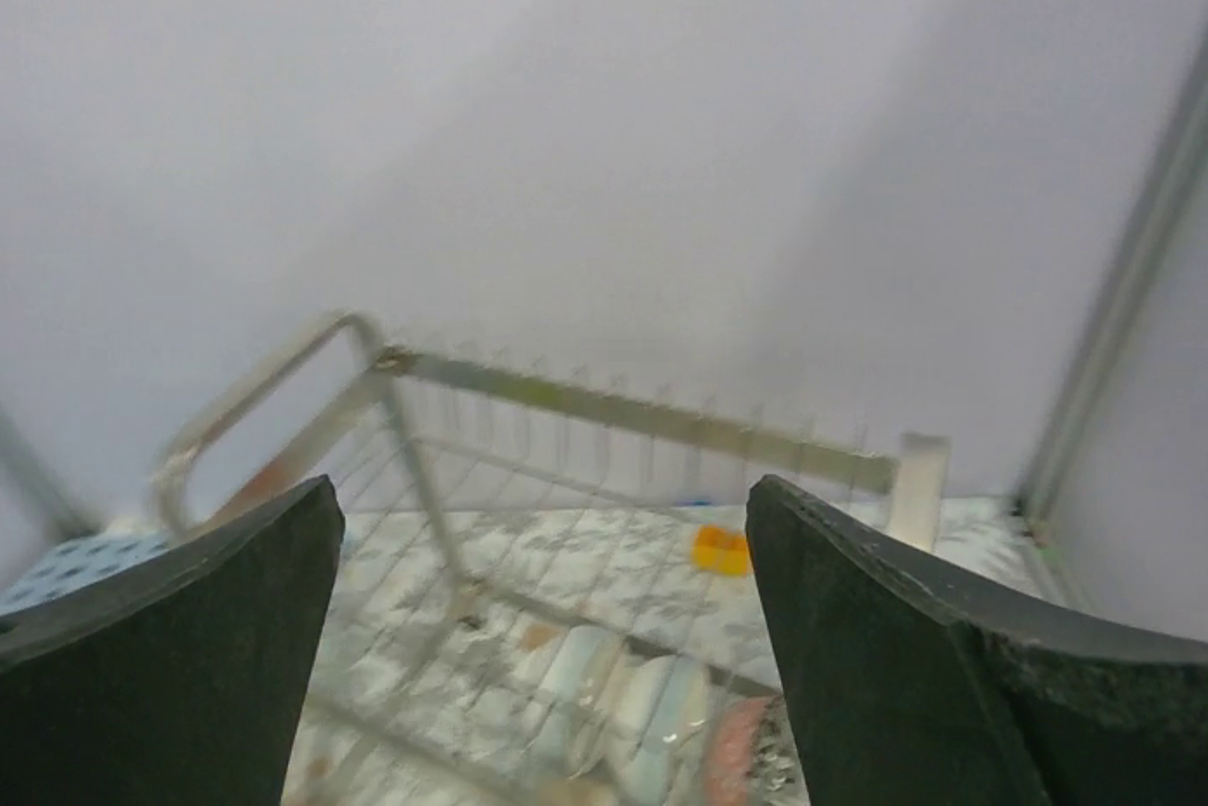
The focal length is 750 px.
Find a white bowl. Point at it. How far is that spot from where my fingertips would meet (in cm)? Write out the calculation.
Where the fingertips would meet: pixel (541, 490), depth ≈ 14.9 cm
White bowl: pixel (571, 671), depth ≈ 73.6 cm
Forward = object depth - fingertip depth = 73.6 - 14.9 = 58.7 cm
Right of the fingertips ≈ 2.7 cm
Down from the fingertips ≈ 25.0 cm
Straight-line distance = sqrt(forward^2 + right^2 + down^2) = sqrt(58.7^2 + 2.7^2 + 25.0^2) = 63.9 cm
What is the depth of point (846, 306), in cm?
72.1
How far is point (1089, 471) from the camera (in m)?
0.75
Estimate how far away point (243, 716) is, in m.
0.10
